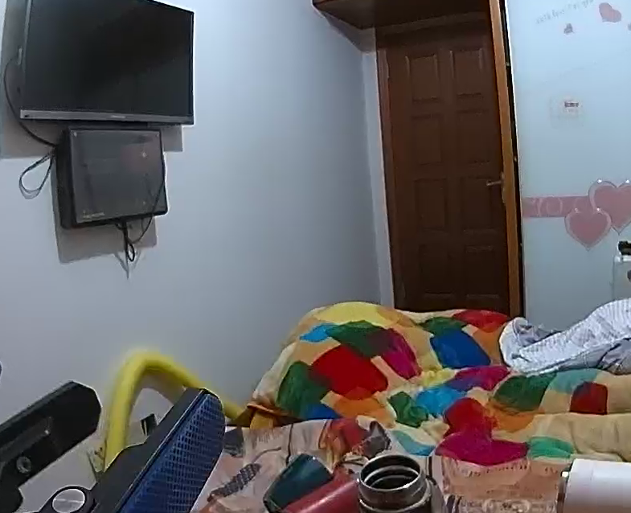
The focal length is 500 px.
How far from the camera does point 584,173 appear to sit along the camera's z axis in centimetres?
203.8

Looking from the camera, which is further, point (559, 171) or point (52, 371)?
point (559, 171)

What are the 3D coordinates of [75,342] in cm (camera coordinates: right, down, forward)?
(-74.9, 25.4, 138.4)

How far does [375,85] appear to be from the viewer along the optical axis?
3.13 m

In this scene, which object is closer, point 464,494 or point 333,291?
point 464,494

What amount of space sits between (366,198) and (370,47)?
3.354 ft

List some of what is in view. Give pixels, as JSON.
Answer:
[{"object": "glass dish", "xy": [508, 502]}]

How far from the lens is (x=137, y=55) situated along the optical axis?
4.870ft

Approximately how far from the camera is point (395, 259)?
128.20 inches

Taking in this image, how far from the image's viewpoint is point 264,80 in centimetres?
223.4

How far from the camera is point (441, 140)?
2.96 m

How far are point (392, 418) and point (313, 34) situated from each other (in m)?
2.26

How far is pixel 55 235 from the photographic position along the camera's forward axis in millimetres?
1340

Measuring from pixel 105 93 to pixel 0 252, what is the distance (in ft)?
1.86

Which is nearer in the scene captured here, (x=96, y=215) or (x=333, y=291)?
(x=96, y=215)

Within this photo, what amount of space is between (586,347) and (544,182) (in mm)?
1296

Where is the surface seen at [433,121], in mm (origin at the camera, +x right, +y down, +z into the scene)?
(718, -852, 2972)

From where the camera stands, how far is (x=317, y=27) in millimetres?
2640
